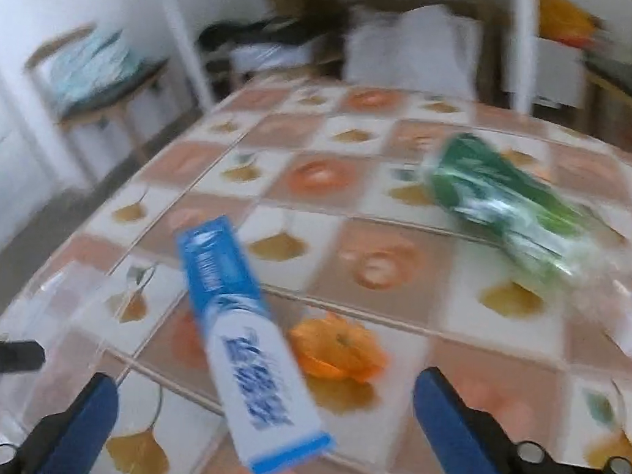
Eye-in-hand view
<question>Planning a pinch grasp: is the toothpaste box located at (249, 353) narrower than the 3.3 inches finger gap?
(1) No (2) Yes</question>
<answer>2</answer>
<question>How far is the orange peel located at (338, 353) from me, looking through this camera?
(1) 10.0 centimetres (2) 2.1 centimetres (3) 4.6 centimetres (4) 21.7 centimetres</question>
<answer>4</answer>
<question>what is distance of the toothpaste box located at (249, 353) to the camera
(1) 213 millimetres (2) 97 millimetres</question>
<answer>1</answer>
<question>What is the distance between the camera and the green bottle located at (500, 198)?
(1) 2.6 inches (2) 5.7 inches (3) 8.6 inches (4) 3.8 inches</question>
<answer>3</answer>
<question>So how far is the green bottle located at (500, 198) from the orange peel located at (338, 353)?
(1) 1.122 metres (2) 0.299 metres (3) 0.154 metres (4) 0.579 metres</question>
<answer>3</answer>
